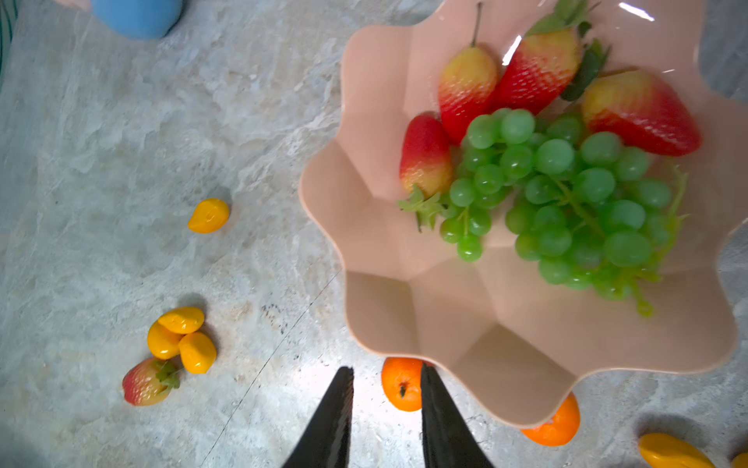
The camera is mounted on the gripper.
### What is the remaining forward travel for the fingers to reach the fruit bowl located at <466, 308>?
Approximately 83 mm

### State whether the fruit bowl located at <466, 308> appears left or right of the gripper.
Right

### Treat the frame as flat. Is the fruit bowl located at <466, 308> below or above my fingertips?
Above

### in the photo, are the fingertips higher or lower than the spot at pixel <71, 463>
Higher

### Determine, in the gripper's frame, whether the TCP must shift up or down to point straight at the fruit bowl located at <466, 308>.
Down

